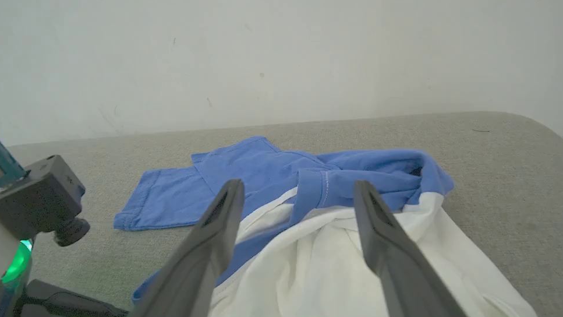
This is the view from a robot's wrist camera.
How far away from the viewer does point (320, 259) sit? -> It's roughly 20.4 cm from the lens.
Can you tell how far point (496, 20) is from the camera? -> I'd say 44.5 cm.
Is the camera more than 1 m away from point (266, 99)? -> nope
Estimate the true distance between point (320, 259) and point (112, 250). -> That's roughly 20.3 cm.
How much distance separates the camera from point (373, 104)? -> Roughly 56.7 cm.
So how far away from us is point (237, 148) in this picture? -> I'd say 39.9 cm.
